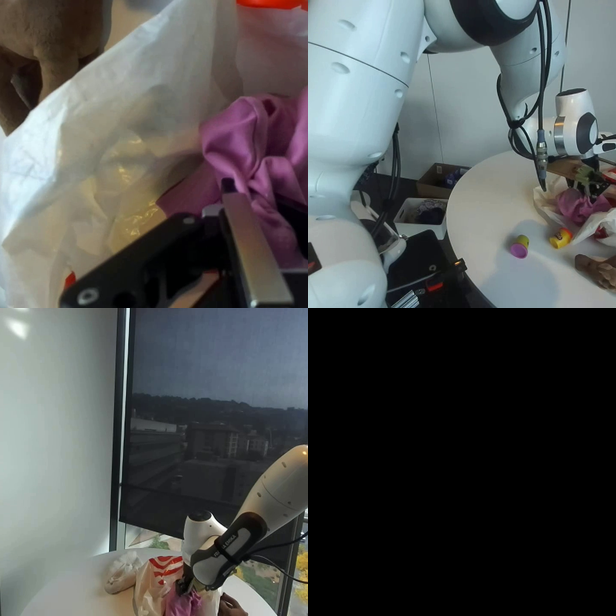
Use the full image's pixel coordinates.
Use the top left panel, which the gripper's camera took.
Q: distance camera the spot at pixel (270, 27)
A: 8.0 in
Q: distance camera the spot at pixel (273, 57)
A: 8.6 in
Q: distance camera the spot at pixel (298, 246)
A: 4.1 in
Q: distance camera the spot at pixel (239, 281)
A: 3.3 in
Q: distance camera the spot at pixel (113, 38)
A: 10.7 in
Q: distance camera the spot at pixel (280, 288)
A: 2.8 in
